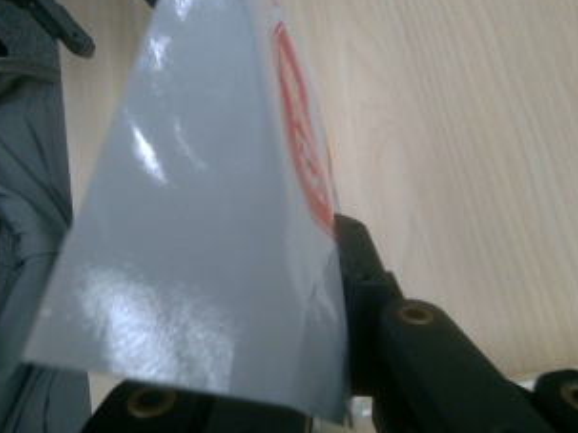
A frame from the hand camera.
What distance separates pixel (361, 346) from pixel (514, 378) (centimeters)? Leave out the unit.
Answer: 27.4
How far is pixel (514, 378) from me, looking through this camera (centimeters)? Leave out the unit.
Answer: 29.2
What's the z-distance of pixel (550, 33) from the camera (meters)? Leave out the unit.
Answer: 0.354
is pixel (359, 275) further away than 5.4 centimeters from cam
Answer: Yes
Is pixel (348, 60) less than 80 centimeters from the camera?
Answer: Yes
